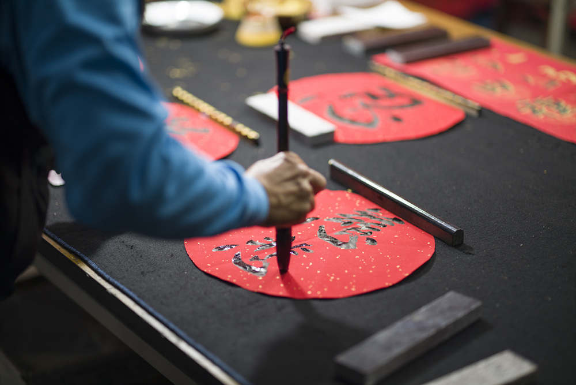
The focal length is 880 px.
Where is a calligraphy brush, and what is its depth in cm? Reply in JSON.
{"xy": [283, 139], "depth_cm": 99.4}
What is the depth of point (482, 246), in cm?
108.5
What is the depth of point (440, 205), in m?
1.179
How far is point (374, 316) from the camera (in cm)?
97.5
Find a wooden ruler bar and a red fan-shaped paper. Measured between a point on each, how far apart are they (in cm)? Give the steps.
Wooden ruler bar: at (216, 114), depth ≈ 143.5 cm
Red fan-shaped paper: at (319, 252), depth ≈ 107.5 cm
Difference across the image ≈ 25.3 cm
Depth difference = 143.5 - 107.5 = 36.0 cm
Distance = √(difference across the image² + depth difference²) = √(25.3² + 36.0²) = 44.0 cm
